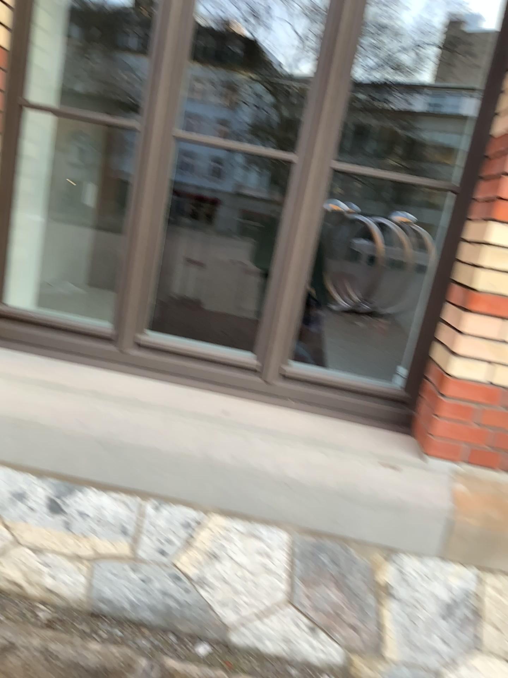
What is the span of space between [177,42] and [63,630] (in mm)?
2041

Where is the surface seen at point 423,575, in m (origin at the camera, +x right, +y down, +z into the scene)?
(0.57, 0.82, 1.89)

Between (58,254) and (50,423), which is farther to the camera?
(58,254)

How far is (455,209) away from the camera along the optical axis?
6.49 ft

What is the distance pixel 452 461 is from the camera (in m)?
1.91

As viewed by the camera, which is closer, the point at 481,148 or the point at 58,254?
the point at 481,148

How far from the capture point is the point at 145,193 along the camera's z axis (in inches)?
79.4

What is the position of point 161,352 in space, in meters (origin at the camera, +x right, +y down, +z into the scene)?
(-0.36, 0.08, 2.18)

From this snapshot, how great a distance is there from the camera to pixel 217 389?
6.90 feet

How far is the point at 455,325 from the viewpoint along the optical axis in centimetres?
183

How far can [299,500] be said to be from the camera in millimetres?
1871

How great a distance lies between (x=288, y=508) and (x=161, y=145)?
1335 millimetres

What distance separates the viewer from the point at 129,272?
209 centimetres

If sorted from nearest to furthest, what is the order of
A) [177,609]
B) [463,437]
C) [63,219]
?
[463,437], [177,609], [63,219]

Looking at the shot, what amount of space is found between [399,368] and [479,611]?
910 mm

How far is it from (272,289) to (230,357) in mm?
322

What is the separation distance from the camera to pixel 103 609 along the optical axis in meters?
2.02

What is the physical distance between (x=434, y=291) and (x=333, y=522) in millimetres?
884

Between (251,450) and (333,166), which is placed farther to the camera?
(333,166)

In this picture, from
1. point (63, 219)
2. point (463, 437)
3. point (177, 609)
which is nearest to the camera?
point (463, 437)

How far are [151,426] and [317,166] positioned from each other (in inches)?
42.2

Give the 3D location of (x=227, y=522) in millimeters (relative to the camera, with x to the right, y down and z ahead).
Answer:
(-87, 649, 1918)

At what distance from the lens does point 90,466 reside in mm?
1907
